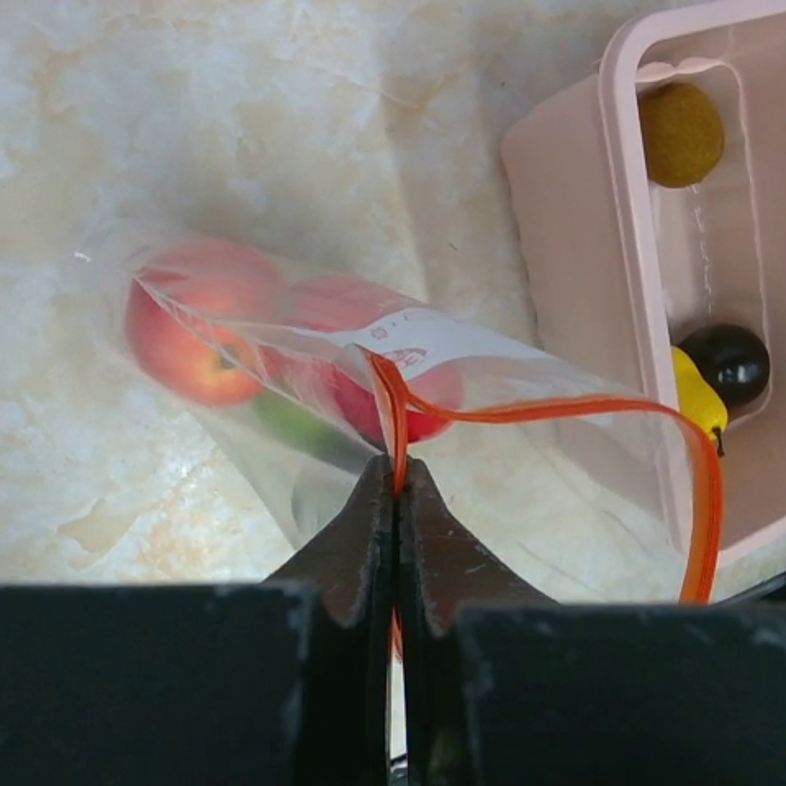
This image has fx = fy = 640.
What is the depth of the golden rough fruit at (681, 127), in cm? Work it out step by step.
True size: about 6.6 cm
Edges: (675, 83), (690, 183)
Size in the image = sqrt((690 - 675)^2 + (183 - 83)^2) = 101 px
Distance = focal length * true size / size in the image = 640 * 6.6 / 101 = 41.8 cm
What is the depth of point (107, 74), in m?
0.332
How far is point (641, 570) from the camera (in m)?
0.538
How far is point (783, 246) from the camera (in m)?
0.453
